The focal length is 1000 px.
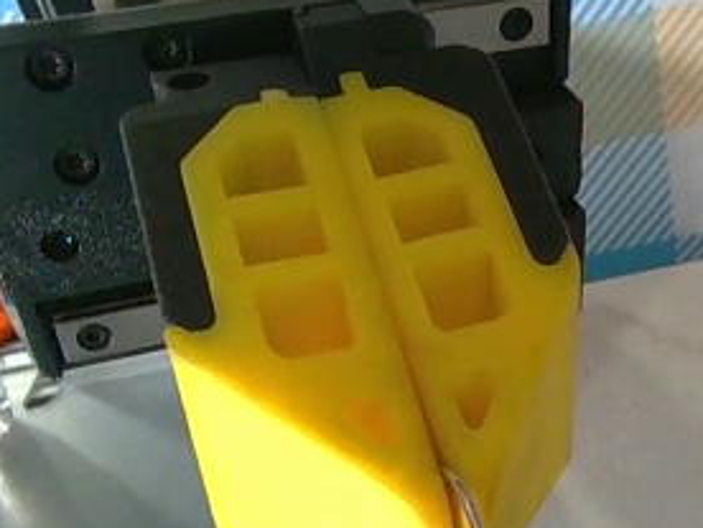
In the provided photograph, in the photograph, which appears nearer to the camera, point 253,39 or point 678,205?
point 253,39

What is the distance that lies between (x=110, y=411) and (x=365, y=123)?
605 mm

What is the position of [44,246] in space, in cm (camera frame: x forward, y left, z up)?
(16.3, 4.7, 0.2)

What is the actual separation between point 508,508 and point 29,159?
0.09 metres

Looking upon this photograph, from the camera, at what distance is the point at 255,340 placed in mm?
113

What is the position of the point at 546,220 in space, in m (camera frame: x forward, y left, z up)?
(0.125, -0.025, 0.005)

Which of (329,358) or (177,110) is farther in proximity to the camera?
(177,110)

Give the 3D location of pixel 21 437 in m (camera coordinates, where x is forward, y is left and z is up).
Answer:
(0.706, 0.223, -0.119)

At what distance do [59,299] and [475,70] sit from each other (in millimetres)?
78

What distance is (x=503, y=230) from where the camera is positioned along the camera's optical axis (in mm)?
123

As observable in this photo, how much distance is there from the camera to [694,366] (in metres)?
0.58

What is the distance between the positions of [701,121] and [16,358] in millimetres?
542

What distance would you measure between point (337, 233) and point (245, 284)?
0.043 feet

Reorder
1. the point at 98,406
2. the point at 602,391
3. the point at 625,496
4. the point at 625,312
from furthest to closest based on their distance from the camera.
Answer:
the point at 98,406
the point at 625,312
the point at 602,391
the point at 625,496

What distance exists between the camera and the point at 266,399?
4.28 inches

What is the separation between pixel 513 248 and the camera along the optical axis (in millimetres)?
121

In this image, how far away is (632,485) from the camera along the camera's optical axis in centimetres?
51.0

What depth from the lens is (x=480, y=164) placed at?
0.426 feet

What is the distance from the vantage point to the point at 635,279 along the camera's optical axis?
2.234ft

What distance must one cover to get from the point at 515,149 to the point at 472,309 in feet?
0.08

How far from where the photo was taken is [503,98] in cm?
14.0

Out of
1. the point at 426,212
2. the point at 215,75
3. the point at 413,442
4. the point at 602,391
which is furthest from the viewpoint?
the point at 602,391

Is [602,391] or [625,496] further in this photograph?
[602,391]
